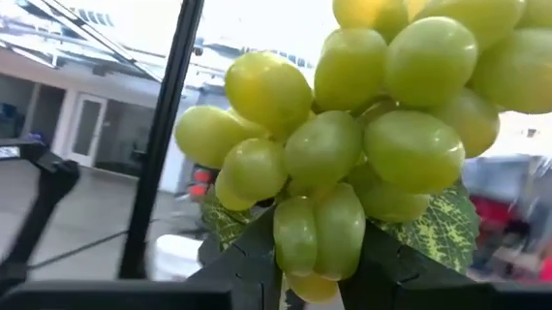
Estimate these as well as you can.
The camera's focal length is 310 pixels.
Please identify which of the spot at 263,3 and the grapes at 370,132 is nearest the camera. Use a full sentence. From the camera's viewpoint, the closer of the spot at 263,3 and the grapes at 370,132 is the grapes at 370,132.
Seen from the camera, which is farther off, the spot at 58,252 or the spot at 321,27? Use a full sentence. Between the spot at 58,252 and the spot at 321,27, the greater distance from the camera belongs to the spot at 321,27.
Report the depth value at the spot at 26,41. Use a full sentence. From where the picture was taken, the spot at 26,41 is about 14.1 ft away.
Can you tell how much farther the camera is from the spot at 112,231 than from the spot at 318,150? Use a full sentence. How much farther the spot at 112,231 is than the spot at 318,150 from the camera: 12.2 ft.
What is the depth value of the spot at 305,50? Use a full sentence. From the viewpoint of this photo, the spot at 305,50 is 13.9 ft away.
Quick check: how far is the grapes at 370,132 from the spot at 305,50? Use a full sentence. The grapes at 370,132 and the spot at 305,50 sit about 14.4 ft from each other.
